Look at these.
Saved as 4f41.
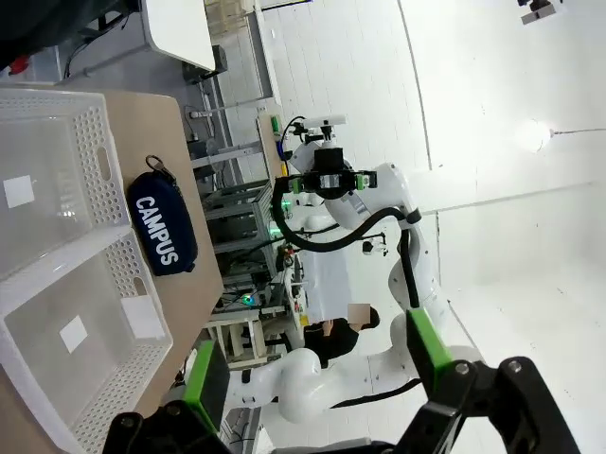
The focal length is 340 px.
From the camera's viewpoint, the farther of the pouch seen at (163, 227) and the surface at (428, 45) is the surface at (428, 45).
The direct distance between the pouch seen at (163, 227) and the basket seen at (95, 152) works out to 19.8 cm.
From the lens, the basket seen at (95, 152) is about 44.0 cm away.
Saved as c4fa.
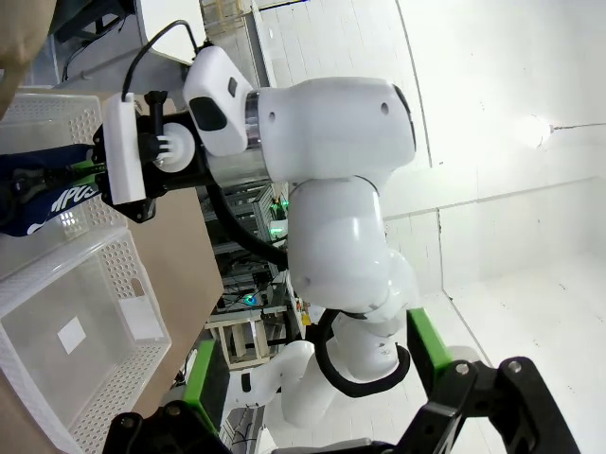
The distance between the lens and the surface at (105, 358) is 46.1 cm.
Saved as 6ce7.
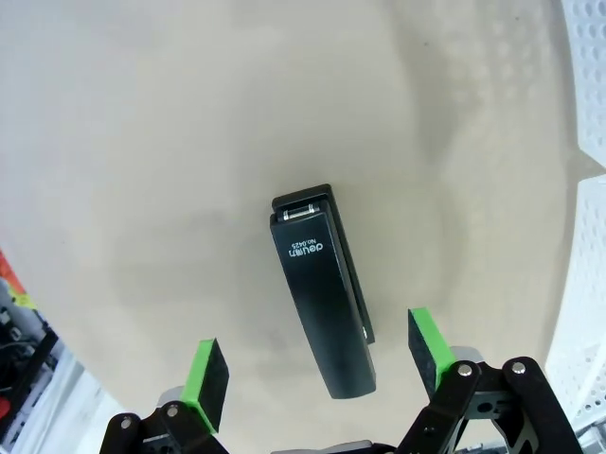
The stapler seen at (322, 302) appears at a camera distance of 16.6 cm.
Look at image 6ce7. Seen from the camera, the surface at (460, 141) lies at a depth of 16.9 cm.
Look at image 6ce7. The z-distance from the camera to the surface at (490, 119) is 16.3 cm.
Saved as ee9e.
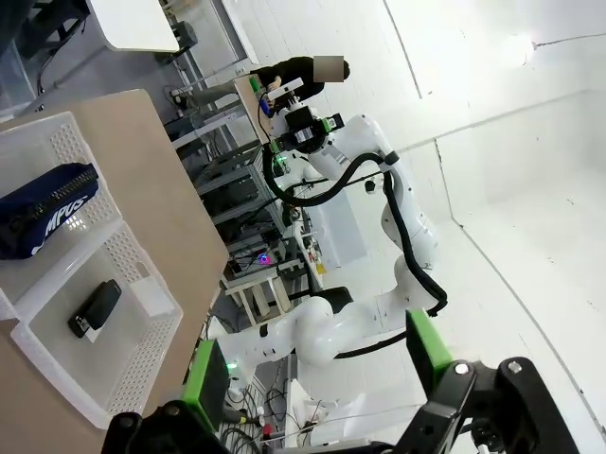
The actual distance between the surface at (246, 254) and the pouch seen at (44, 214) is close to 215.2 cm.
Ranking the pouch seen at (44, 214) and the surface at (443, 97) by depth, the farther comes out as the surface at (443, 97).
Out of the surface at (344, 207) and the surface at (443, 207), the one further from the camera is the surface at (443, 207).
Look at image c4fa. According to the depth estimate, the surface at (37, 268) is 33.1 cm from the camera.
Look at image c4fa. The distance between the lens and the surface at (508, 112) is 303.8 cm.
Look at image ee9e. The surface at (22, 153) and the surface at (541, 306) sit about 318.8 cm from each other.
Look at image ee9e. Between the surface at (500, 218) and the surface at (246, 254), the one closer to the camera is the surface at (246, 254).
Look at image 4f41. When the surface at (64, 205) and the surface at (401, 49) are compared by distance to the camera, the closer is the surface at (64, 205).
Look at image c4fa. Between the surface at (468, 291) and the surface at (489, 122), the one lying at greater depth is the surface at (468, 291).
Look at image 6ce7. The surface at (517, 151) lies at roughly 16.9 cm from the camera.
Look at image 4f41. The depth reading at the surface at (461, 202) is 345.7 cm.
